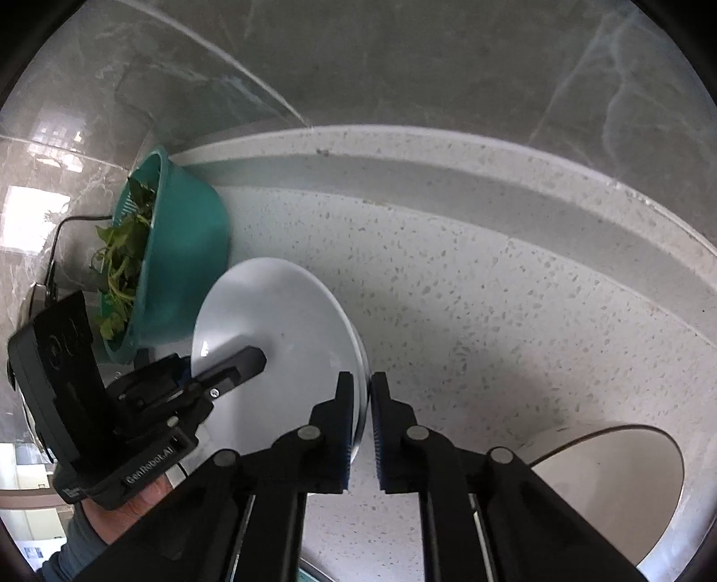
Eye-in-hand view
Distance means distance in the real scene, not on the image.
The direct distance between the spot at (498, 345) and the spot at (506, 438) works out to 0.050 m.
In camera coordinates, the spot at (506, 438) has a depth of 0.117 m.
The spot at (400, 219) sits 0.149 m from the camera.
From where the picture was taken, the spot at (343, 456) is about 0.069 m away.
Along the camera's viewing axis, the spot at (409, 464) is 0.067 m out.
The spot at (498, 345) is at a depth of 0.122 m.
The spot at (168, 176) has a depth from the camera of 0.151 m.
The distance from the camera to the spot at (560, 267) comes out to 0.109 m.
